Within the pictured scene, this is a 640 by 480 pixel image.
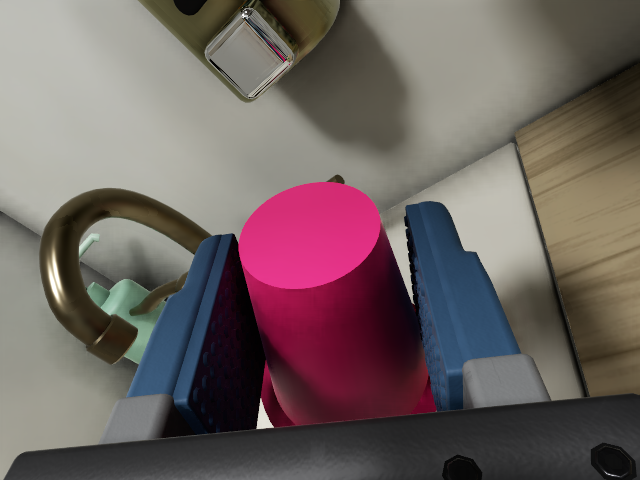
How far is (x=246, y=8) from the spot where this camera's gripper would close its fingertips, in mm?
147

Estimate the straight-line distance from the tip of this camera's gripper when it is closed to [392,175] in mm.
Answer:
242

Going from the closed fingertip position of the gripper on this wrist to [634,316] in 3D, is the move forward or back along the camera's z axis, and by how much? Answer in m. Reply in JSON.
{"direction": "forward", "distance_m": 0.051}

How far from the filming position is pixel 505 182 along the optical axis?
0.978 feet

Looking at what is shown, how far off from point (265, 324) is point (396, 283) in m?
0.03

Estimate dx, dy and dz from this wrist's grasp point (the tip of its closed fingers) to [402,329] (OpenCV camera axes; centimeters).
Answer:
(1.7, 1.4, -2.0)

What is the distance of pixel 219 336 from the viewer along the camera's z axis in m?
0.10

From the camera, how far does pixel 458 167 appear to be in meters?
0.34

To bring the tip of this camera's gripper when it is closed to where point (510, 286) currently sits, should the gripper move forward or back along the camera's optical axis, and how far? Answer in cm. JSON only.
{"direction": "forward", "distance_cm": 11.3}

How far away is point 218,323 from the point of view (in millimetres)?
102

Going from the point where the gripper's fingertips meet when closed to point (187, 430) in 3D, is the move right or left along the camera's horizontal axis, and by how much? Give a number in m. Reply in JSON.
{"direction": "left", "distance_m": 0.029}

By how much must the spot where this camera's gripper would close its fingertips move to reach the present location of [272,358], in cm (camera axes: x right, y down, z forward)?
(-1.5, 2.2, -1.7)

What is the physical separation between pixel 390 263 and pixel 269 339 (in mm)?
35

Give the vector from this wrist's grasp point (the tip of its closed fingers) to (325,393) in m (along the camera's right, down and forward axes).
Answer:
(-0.002, 0.029, -0.020)

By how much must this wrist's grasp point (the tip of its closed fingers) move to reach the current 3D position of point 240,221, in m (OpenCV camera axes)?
(-0.078, -0.026, 0.291)

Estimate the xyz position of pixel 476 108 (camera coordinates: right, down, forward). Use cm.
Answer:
(10.8, -9.1, 30.9)

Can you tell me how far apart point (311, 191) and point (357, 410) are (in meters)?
0.06

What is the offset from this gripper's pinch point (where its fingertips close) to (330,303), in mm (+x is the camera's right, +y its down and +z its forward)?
(-1, 4, -39)

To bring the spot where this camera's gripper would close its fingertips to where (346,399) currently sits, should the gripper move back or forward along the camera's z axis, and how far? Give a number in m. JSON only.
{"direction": "back", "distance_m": 0.019}

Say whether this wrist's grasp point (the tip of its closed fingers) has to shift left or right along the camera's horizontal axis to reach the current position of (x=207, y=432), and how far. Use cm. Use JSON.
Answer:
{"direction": "left", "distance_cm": 2.5}
